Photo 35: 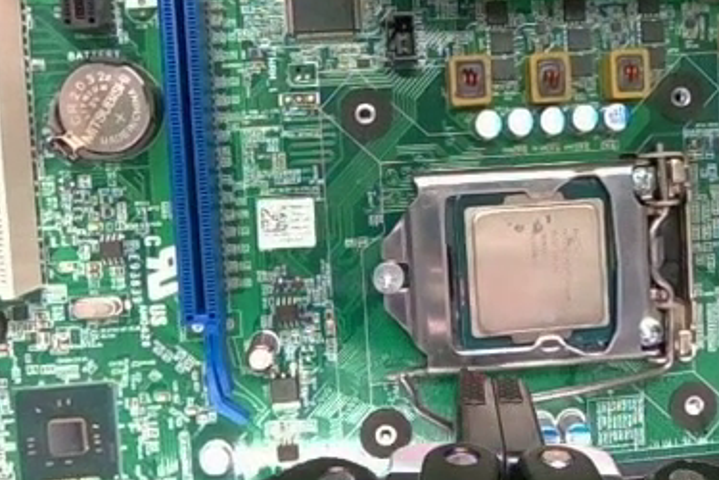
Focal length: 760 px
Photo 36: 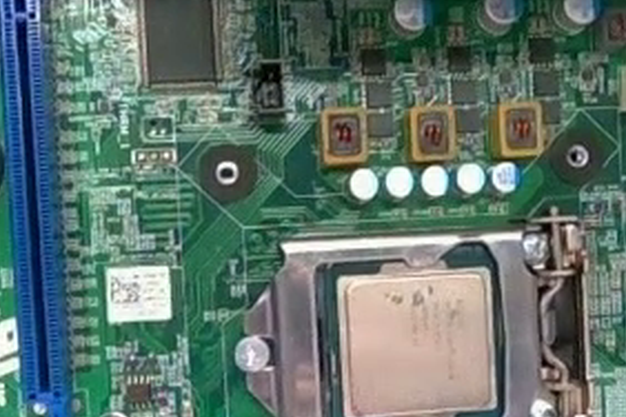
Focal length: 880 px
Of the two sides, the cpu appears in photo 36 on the right.
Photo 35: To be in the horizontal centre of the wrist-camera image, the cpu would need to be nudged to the left.
